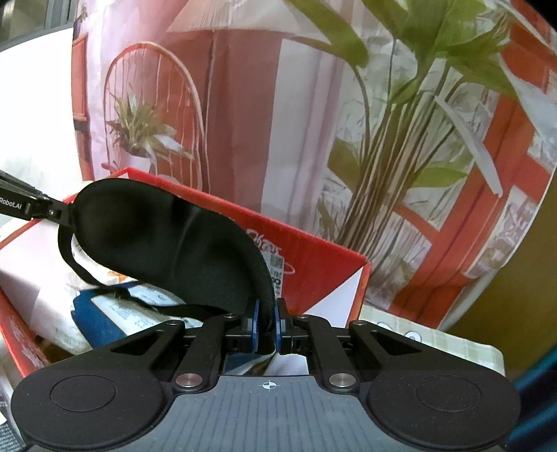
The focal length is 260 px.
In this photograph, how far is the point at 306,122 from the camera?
333mm

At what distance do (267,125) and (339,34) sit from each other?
0.176 metres

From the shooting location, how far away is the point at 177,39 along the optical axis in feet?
1.052

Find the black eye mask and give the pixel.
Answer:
[167,243]

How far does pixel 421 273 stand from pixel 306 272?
22.5 centimetres

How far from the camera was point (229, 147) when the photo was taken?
0.409 metres

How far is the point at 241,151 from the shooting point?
0.406 metres

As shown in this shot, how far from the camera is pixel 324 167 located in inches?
14.40

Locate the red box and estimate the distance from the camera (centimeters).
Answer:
(313, 264), 23.5 centimeters

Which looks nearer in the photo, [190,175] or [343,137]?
[343,137]

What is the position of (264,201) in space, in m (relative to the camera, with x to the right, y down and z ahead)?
(-0.007, -0.073, 0.449)

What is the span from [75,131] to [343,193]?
94.7cm

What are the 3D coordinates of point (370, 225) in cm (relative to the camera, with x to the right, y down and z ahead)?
(15.9, -2.8, 38.0)

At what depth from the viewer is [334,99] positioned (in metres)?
0.296

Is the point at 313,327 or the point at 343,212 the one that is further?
the point at 343,212

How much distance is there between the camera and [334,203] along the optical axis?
0.392 metres

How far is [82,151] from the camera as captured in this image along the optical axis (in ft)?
2.369

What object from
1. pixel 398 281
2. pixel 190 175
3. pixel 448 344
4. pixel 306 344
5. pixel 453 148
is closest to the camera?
pixel 306 344

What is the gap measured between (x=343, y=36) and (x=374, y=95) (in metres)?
0.086
